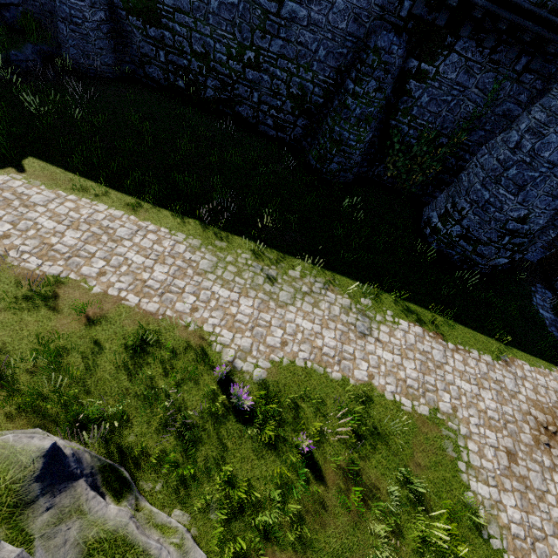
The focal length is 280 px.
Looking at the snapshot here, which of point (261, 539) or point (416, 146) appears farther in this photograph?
point (416, 146)

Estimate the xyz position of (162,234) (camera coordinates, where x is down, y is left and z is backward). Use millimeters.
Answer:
(-1462, 3866, -9266)

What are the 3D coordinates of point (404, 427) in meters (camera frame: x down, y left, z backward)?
(4.06, -3.42, -7.63)

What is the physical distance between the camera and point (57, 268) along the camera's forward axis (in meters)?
7.64

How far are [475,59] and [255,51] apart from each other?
30.3 ft

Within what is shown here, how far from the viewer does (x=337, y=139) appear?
1295 cm

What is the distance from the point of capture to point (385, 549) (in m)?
6.00

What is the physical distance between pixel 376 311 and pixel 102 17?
57.6 ft

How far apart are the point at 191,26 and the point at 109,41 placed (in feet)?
13.7

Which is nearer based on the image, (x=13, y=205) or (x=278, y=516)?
(x=278, y=516)

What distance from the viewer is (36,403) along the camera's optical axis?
219 inches

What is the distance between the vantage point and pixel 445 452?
24.9 feet

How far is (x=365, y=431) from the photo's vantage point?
732 centimetres

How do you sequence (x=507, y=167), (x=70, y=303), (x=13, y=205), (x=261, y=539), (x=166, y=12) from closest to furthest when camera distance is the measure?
(x=261, y=539), (x=70, y=303), (x=13, y=205), (x=507, y=167), (x=166, y=12)

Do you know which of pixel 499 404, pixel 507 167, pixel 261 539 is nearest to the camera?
pixel 261 539

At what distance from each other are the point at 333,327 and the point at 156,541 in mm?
6439

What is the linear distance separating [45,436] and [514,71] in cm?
1824

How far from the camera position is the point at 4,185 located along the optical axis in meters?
8.70

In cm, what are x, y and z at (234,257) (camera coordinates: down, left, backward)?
(-73, 151, -955)

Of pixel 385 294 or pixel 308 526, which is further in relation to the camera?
pixel 385 294

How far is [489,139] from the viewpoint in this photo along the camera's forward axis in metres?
12.9

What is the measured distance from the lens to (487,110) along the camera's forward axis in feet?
40.0

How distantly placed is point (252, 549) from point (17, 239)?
31.5 ft
